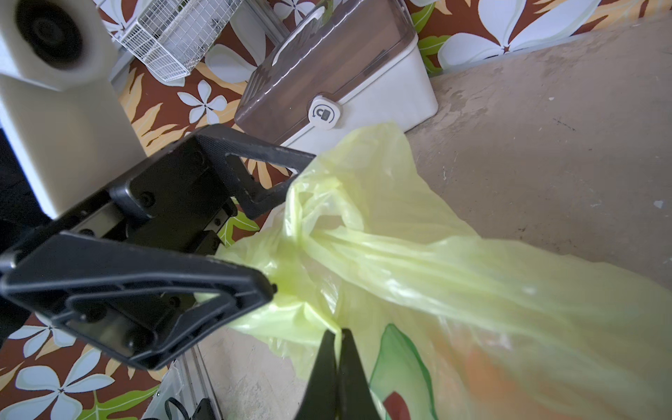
farther from camera (pixel (449, 164) vs pixel (223, 398)):
Pixel (223, 398).
sensor-to-pixel (514, 64) distance:
14.5 inches.
Euclidean pixel (449, 164)–pixel (481, 190):
2.6 inches.
camera depth of pixel (505, 60):
15.1 inches.
farthest of pixel (481, 190) and pixel (182, 193):
Pixel (481, 190).
depth of pixel (520, 215):
10.6 inches.
pixel (182, 193) → pixel (223, 398) length:
18.0 inches.
